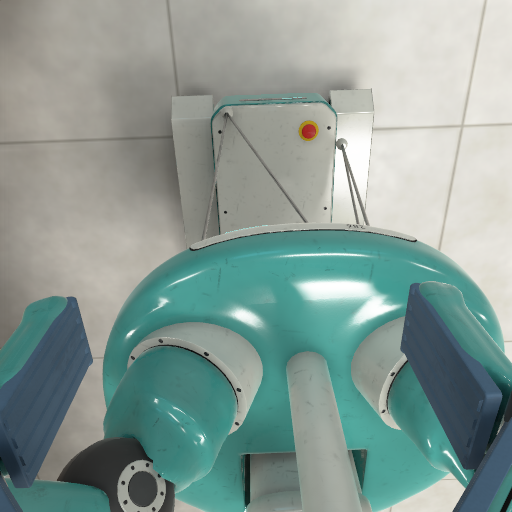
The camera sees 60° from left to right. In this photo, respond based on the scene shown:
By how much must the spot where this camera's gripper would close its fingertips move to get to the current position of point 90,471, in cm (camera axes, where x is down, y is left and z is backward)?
(16.2, 13.7, -24.0)

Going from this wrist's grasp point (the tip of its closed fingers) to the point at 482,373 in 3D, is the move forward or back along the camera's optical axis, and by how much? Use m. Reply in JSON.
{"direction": "back", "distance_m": 0.039}

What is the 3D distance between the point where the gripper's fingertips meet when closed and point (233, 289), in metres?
0.365

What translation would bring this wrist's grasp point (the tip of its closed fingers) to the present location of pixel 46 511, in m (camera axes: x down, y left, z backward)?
(0.167, 0.150, -0.189)

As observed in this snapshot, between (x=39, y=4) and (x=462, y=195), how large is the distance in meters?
1.281

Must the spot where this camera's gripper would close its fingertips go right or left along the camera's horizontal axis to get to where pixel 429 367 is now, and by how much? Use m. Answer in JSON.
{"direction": "right", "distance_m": 0.049}

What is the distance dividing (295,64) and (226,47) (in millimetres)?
187

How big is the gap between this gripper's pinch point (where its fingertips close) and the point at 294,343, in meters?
0.411

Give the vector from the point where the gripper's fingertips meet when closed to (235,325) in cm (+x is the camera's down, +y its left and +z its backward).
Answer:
(6.1, 2.1, -38.2)

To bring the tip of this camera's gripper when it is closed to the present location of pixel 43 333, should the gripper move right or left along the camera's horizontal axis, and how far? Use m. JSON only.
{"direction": "left", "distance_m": 0.051}

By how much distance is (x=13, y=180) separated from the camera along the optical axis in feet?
4.304

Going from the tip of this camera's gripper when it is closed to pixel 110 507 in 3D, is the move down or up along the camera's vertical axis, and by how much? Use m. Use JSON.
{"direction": "down", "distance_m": 0.183}

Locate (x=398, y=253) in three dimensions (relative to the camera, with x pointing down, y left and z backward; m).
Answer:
(-0.003, -0.160, -0.497)

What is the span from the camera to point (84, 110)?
122.2 centimetres

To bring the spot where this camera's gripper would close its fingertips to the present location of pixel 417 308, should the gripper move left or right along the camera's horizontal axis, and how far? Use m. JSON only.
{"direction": "right", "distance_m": 0.048}

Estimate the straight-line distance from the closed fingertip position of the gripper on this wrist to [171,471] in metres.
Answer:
0.325

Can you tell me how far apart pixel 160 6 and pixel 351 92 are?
0.523 meters

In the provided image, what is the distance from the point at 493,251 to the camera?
4.806ft

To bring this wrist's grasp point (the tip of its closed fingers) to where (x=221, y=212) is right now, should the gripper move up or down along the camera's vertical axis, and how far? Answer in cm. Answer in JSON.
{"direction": "up", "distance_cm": 13.2}

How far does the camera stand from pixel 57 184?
132.1cm
